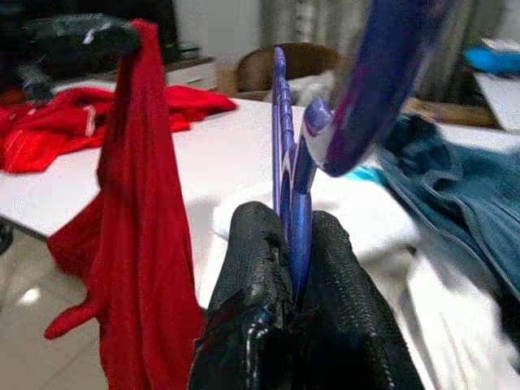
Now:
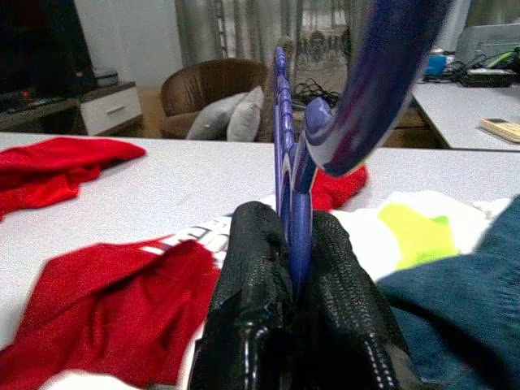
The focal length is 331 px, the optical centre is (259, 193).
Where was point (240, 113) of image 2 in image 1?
[311, 92]
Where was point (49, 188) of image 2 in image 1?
[172, 120]
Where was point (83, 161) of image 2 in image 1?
[195, 105]
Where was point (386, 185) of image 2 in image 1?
hidden
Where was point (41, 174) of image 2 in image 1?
[168, 110]
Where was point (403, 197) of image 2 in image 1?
hidden
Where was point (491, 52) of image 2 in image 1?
out of view
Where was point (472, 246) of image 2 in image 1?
hidden
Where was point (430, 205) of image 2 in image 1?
hidden
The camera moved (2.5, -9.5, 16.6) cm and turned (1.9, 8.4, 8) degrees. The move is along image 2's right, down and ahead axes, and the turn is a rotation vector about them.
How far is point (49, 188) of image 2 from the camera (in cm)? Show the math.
Match in image 1: (172, 120)
Lens distortion: small
Corrected for the turn = (172, 120) rotated by (-1.9, -8.4, -8) degrees = (109, 145)
Shift in x = 109 - 49 = 60 px
Pixels from centre = 109 - 259 = -150 px
Depth = (focal length * move right - pixels from centre * move ahead) / shift = (331 * 2.5 - (-150) * 16.6) / 60 = (827.5 - (-2490)) / 60 = 3317.5 / 60 = 55.3 cm
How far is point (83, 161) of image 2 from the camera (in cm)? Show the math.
Match in image 1: (195, 105)
Lens distortion: small
Corrected for the turn = (195, 105) rotated by (-1.9, -8.4, -8) degrees = (132, 127)
Shift in x = 132 - 83 = 49 px
Pixels from centre = 132 - 259 = -127 px
Depth = (focal length * move right - pixels from centre * move ahead) / shift = (331 * 2.5 - (-127) * 16.6) / 49 = (827.5 - (-2108.2)) / 49 = 2935.7 / 49 = 59.9 cm
